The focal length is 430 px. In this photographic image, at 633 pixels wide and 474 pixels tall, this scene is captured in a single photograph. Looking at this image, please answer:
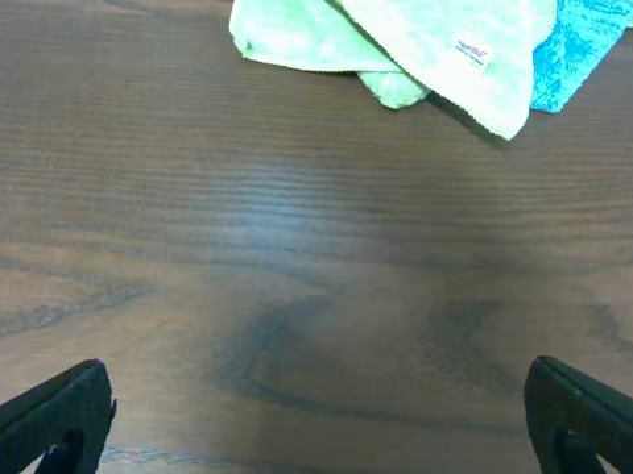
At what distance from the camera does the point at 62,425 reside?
0.08 metres

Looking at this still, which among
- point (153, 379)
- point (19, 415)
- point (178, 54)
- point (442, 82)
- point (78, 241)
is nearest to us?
point (19, 415)

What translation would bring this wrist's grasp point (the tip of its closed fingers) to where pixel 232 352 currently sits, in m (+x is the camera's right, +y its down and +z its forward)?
(-0.034, 0.014, 0.084)

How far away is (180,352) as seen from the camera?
17.6cm

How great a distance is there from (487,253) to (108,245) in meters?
0.18

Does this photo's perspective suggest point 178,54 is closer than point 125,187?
No

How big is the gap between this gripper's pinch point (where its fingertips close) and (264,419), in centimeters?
8.5

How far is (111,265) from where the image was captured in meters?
0.19

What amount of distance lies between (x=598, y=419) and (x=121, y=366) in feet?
0.53

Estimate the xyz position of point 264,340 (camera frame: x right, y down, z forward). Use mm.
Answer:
(-22, 44, 182)

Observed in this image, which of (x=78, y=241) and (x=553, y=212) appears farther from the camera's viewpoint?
(x=553, y=212)

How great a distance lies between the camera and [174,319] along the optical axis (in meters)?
0.18

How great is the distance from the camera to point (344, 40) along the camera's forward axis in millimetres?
250

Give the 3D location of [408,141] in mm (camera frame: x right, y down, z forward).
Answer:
(52, -54, 242)

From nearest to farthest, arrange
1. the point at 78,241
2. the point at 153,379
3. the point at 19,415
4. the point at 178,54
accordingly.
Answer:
the point at 19,415, the point at 153,379, the point at 78,241, the point at 178,54

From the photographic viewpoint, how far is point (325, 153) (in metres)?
0.23

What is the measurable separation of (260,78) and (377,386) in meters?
0.18

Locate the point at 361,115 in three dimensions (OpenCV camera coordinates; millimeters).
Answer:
(26, -70, 246)

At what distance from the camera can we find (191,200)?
0.21 m

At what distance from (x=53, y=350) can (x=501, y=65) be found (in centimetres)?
25.3

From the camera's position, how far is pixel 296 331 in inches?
7.32

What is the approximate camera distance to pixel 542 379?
9.0 cm

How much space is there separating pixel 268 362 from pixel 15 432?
4.63 inches

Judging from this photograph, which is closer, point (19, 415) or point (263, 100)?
point (19, 415)

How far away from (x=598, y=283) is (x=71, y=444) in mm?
231

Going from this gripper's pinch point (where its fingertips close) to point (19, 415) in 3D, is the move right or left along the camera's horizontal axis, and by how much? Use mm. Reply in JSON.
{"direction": "left", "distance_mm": 47}

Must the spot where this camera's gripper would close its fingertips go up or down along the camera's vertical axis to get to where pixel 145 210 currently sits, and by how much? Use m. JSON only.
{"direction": "up", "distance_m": 0.047}
